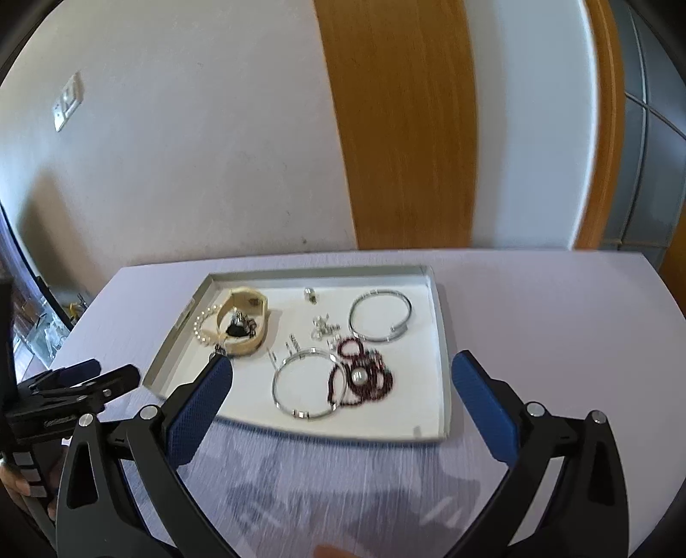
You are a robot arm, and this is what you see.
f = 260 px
the surface at (430, 441) depth from viewpoint: 0.15 meters
the surface at (275, 236) camera depth: 0.41 meters
the surface at (495, 334) depth: 0.23 meters
the surface at (176, 348)-to-surface at (149, 287) depth gap: 0.13 meters
